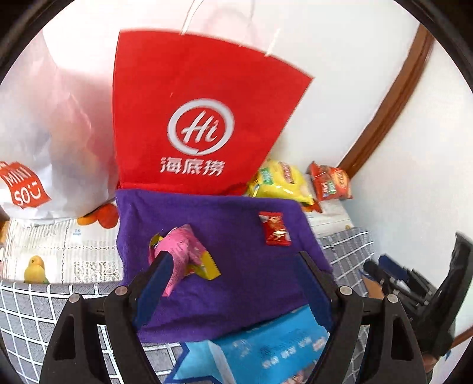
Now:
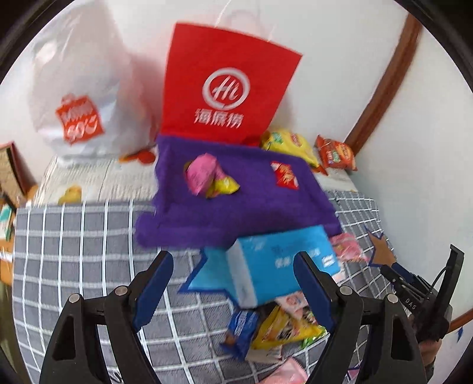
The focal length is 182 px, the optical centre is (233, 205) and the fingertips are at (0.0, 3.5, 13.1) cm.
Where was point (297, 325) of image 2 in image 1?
out of view
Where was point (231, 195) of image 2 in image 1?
[211, 280]
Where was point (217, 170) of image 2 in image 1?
[192, 249]
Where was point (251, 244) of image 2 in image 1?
[236, 351]
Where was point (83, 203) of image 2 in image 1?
[47, 285]
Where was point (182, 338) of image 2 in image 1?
out of view
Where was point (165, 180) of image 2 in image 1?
[130, 259]
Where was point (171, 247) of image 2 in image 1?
[148, 343]
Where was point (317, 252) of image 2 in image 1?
[308, 341]
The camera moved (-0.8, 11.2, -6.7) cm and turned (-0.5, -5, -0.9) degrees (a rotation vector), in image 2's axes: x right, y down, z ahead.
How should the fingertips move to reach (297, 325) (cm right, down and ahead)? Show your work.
In image 1: out of view, so can't triangulate
Depth ≈ 16.7 cm
Right of the camera ≈ 7.4 cm
Down from the camera ≈ 13.8 cm
Offset = (right, down, depth) − fingertips = (7.4, 13.8, 16.7) − (0.0, 3.5, 13.1) = (7.4, 10.3, 3.6) cm
Is that point where the fingertips would close? no
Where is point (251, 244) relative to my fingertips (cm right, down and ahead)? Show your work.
In image 1: (236, 351)
Lens distortion: too large to triangulate
Depth ≈ 22.1 cm
Right of the camera ≈ 2.2 cm
Down from the camera ≈ 4.9 cm
Offset = (right, down, depth) − fingertips = (2.2, 4.9, 22.1) − (0.0, 3.5, 13.1) = (2.2, 1.4, 9.0) cm
Is that point where the fingertips would close? no
